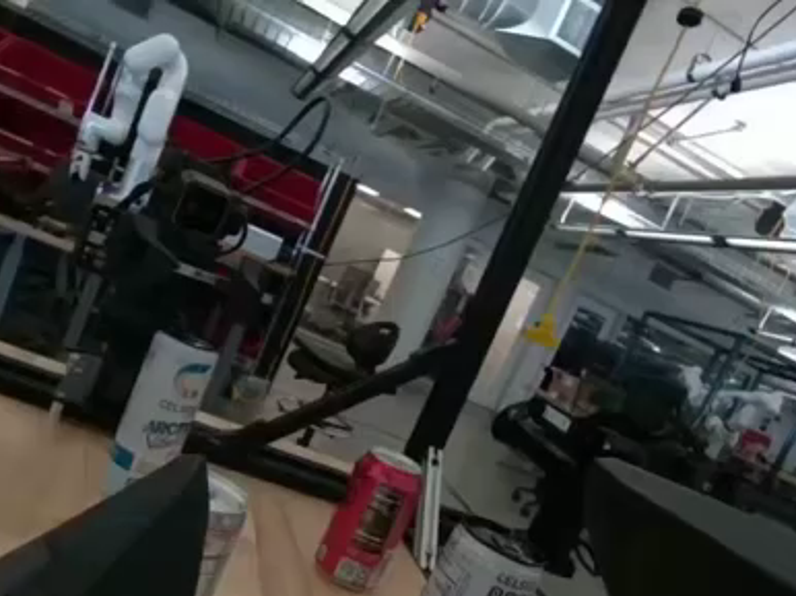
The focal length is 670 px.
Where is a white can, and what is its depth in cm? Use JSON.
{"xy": [166, 399], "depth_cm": 54.9}
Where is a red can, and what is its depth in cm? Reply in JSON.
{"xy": [372, 518], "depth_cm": 59.6}
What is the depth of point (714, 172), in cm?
426.7
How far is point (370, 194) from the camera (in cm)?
488.9
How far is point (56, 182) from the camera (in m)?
2.746
